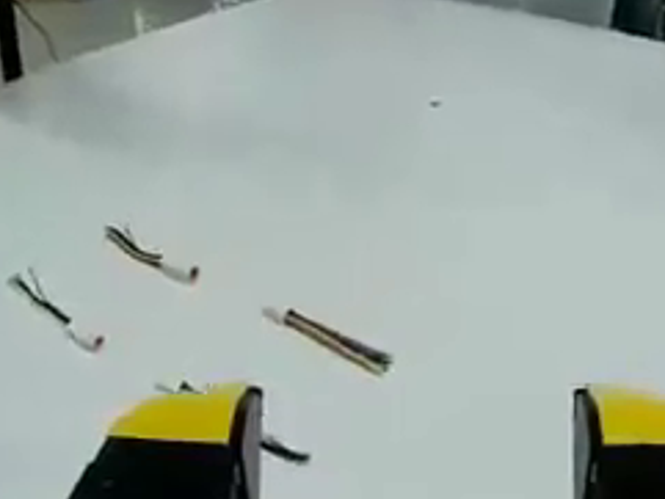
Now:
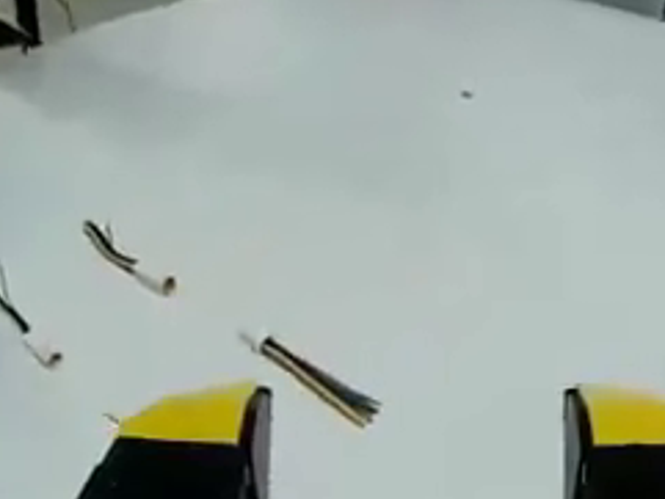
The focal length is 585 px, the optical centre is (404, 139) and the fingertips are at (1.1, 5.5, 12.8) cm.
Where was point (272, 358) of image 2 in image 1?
[296, 328]
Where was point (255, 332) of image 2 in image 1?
[278, 306]
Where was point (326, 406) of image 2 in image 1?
[347, 363]
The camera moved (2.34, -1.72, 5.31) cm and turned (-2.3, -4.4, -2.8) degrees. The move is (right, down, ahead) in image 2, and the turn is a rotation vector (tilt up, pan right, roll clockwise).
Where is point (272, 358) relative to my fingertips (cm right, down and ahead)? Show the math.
In image 1: (296, 328)
Lens distortion: noticeable, but triangulation still works here
Corrected for the turn = (296, 328) rotated by (2.3, 4.4, 2.8) degrees = (335, 296)
Shift in x = 335 - 272 = 63 px
Pixels from centre = 335 - 404 = -69 px
Depth = (focal length * move right - pixels from centre * move ahead) / shift = (585 * 2.34 - (-69) * 5.31) / 63 = (1368.9 - (-366.39)) / 63 = 1735.29 / 63 = 27.5 cm
Right of the camera ≈ -6.7 cm
Down from the camera ≈ 11.1 cm
From the fingertips = (right, down, depth) - fingertips = (-6.7, 11.1, 27.5) - (1.1, 5.5, 12.8) = (-7.8, 5.6, 14.7) cm
Between the fingers? no
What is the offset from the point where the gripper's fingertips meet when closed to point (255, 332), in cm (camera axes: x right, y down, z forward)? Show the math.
In image 1: (278, 306)
Lens distortion: noticeable, but triangulation still works here
Corrected for the turn = (278, 306) rotated by (2.3, 4.4, 2.8) degrees = (318, 274)
Shift in x = 318 - 255 = 63 px
Pixels from centre = 318 - 404 = -86 px
Depth = (focal length * move right - pixels from centre * move ahead) / shift = (585 * 2.34 - (-86) * 5.31) / 63 = (1368.9 - (-456.66)) / 63 = 1825.56 / 63 = 29.0 cm
Right of the camera ≈ -7.9 cm
Down from the camera ≈ 10.2 cm
From the fingertips = (right, down, depth) - fingertips = (-7.9, 10.2, 29.0) - (1.1, 5.5, 12.8) = (-9.0, 4.7, 16.2) cm
Between the fingers? no
